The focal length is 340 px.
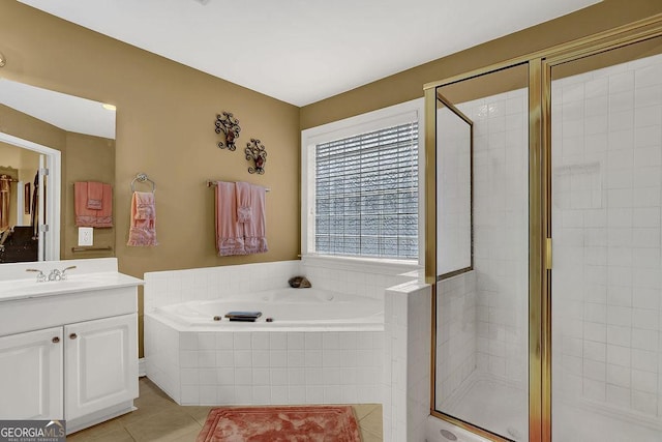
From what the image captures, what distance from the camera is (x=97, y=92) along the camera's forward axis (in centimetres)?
248

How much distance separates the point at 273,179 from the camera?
3.64 m

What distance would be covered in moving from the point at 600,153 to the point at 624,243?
50cm

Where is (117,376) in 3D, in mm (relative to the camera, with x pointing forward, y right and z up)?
(2094, -1307, -950)

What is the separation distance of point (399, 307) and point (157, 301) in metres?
2.01

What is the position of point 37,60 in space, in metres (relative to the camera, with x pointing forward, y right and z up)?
(2.22, -1.91, 1.04)

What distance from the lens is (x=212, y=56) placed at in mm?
2787

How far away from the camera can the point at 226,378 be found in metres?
2.25

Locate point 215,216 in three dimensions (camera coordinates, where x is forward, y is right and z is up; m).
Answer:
(3.14, -1.06, 0.04)

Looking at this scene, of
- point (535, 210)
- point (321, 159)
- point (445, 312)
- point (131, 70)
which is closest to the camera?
point (535, 210)

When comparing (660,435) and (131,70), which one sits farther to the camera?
(131,70)

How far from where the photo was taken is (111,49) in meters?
2.54

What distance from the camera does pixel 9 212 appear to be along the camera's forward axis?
211cm

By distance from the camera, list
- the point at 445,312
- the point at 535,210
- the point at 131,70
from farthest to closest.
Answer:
the point at 131,70 > the point at 445,312 > the point at 535,210

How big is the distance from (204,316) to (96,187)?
1.22 meters

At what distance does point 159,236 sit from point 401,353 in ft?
6.93

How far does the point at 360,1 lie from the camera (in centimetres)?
212

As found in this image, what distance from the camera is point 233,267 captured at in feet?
10.7

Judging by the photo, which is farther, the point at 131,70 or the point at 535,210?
the point at 131,70

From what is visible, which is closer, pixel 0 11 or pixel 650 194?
pixel 650 194

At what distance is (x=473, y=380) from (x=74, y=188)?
288 centimetres

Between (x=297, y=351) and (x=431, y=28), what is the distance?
2390mm

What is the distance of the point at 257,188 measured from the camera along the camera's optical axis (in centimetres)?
337
